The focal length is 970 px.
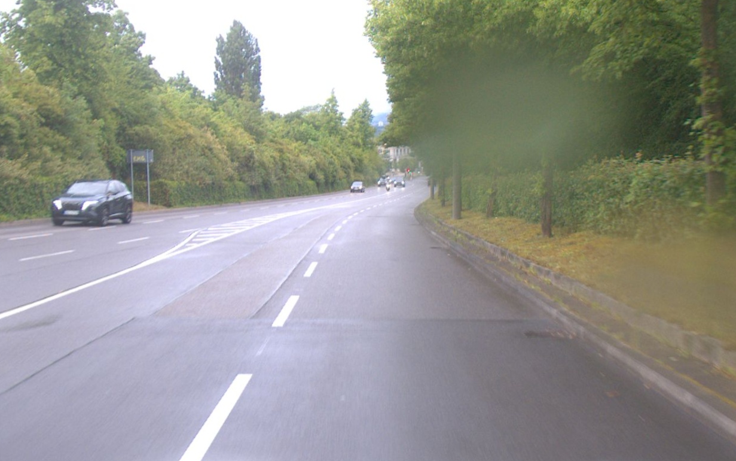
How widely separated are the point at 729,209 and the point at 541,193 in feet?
32.3

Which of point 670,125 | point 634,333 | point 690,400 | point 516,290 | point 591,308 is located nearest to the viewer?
point 690,400

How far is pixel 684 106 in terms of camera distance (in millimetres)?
23161

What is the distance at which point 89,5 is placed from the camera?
162 ft

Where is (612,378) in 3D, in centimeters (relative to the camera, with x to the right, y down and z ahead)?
(204, 117, 805)

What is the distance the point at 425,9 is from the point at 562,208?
544cm

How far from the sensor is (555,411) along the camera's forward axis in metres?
6.96

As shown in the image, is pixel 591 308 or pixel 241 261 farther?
pixel 241 261

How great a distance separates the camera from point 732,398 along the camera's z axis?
260 inches

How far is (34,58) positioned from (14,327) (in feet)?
133

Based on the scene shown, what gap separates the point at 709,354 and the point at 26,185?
33.1m

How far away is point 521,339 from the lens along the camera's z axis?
1033cm

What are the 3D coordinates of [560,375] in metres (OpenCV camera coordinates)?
(1.63, 1.16, 8.16)

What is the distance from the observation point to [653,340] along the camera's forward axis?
9036 mm

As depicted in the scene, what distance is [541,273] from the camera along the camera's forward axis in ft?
49.6

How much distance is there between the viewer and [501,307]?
12924mm

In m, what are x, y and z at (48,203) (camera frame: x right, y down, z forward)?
(-12.65, -1.05, 38.60)

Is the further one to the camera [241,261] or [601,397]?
[241,261]

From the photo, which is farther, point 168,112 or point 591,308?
point 168,112

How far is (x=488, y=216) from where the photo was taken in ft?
101

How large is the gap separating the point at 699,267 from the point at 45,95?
36.2 metres

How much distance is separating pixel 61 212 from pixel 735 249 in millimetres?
28461

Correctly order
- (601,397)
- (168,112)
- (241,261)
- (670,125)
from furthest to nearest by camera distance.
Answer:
(168,112), (670,125), (241,261), (601,397)
